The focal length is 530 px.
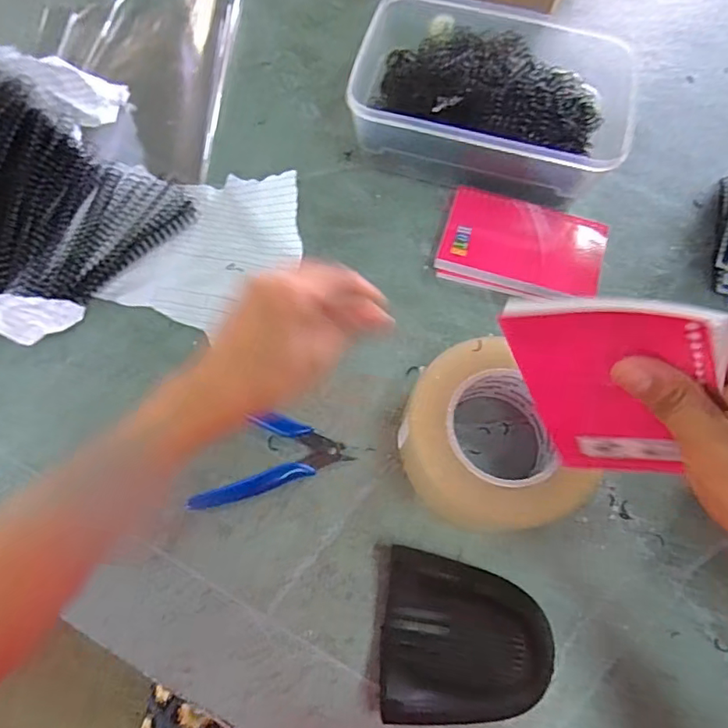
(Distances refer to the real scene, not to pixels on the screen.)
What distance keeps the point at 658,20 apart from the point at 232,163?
51.4 centimetres

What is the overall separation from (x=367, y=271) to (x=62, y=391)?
0.858 ft

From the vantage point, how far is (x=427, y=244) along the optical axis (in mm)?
472

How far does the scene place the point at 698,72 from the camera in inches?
23.00

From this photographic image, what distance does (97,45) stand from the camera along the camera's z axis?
0.558 metres

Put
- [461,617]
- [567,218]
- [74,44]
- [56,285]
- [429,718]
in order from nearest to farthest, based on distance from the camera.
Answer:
1. [429,718]
2. [461,617]
3. [56,285]
4. [567,218]
5. [74,44]

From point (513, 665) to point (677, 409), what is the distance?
0.204 meters

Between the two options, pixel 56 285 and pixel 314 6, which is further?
pixel 314 6

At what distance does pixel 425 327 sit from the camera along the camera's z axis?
0.440m

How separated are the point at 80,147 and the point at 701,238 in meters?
0.562

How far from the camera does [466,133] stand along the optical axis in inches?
17.94

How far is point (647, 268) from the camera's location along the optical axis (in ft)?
1.554

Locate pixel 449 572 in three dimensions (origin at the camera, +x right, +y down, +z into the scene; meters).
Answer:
(0.055, 0.136, 0.343)

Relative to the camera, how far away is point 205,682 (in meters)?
0.329

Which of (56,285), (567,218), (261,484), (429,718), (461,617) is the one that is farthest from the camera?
(567,218)

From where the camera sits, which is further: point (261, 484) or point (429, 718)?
point (261, 484)

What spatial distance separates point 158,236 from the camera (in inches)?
17.78

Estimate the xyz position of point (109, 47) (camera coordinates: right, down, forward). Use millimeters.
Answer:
(-270, -334, 560)

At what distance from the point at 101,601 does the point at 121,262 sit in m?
0.264

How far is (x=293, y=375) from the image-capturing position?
0.282m

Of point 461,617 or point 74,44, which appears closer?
point 461,617

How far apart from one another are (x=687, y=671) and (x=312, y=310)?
33.8 centimetres

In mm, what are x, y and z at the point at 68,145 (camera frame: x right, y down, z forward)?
(-258, -190, 458)
